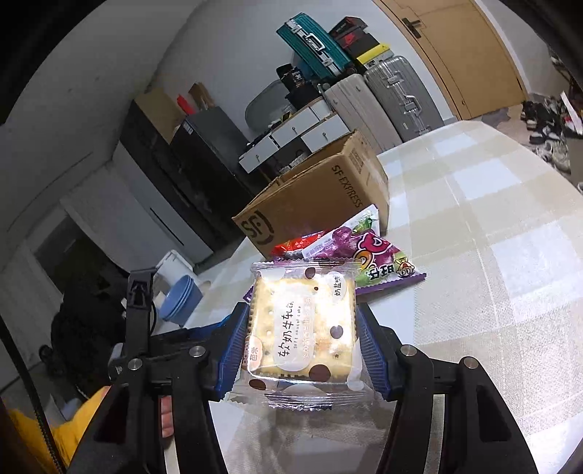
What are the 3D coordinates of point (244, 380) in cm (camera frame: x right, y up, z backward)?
(-2.7, -6.2, -9.2)

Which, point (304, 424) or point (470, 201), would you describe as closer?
point (304, 424)

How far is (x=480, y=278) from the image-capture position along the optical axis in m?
0.14

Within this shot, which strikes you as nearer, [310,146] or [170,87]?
[310,146]

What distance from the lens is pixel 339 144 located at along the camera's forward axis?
0.35 meters

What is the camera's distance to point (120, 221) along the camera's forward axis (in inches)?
109.72

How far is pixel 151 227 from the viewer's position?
3.19 meters

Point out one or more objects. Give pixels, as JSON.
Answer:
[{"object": "clear nougat cracker packet", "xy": [302, 328]}]

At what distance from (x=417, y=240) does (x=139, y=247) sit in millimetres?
3954

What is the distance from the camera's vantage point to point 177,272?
40.15 inches

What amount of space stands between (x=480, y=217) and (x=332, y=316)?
0.20 m

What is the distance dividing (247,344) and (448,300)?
0.15m

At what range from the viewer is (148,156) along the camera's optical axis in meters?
2.36

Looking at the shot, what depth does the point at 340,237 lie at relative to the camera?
0.23 metres

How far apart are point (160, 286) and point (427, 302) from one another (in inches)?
54.63

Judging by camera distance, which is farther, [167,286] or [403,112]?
[403,112]

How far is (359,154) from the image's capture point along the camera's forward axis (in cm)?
26.0

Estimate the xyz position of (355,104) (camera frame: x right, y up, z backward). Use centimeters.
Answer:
(39.3, 106.4, -132.2)
